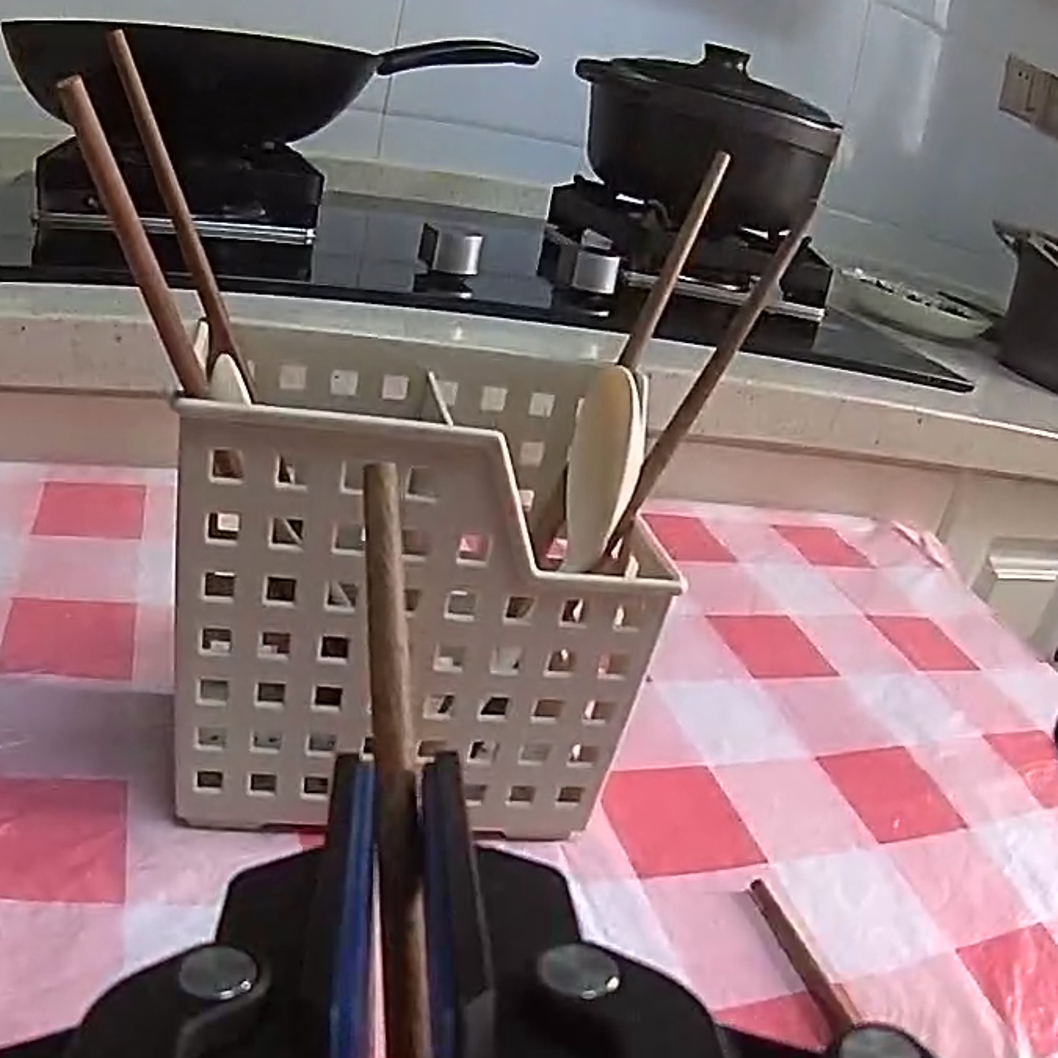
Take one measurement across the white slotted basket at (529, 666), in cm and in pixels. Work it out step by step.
True size ≈ 14.3 cm
Opposite edges: (176, 575), (677, 594)
Size in pixels = √((677 - 176)² + (594 - 575)²) = 501 px
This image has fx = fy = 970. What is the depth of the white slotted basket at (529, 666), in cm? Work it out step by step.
Distance from the camera = focal length × true size / size in pixels = 970 × 14.3 / 501 = 27.7 cm
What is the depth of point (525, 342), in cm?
55.6
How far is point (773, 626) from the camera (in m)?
0.489
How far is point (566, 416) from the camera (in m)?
0.341
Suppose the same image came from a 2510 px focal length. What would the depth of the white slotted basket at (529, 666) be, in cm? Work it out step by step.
Distance from the camera = focal length × true size / size in pixels = 2510 × 14.3 / 501 = 71.6 cm
